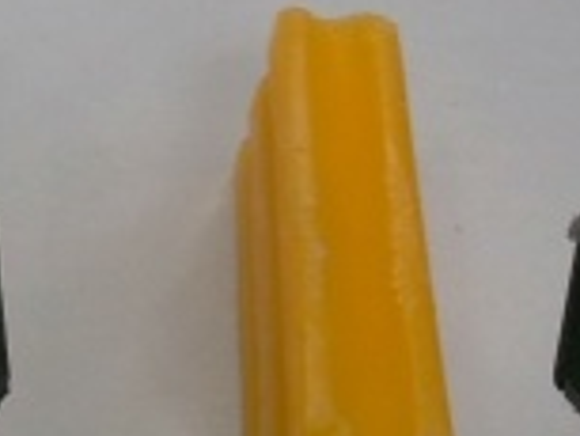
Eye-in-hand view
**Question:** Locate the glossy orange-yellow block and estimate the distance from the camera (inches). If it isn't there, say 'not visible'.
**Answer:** column 346, row 286, 6.3in

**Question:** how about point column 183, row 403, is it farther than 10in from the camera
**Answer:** No.

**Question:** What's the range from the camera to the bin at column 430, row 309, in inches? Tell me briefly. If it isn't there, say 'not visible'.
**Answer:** not visible

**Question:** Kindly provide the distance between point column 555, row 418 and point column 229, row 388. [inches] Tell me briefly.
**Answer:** Best guess: 3.6in.

